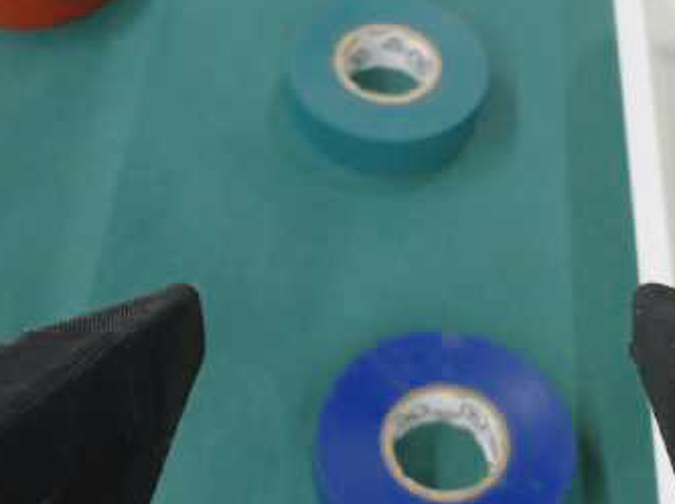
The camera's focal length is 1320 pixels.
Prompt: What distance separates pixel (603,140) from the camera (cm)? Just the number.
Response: 45.5

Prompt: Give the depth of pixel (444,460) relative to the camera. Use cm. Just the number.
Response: 38.0

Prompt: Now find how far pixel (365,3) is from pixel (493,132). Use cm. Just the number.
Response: 6.5

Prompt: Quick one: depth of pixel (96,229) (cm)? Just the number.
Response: 42.0

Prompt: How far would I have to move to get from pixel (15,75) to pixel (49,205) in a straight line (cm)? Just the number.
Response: 5.7

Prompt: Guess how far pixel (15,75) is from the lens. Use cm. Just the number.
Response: 45.5

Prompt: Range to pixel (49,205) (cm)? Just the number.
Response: 42.4

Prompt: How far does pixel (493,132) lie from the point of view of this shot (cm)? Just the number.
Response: 45.4

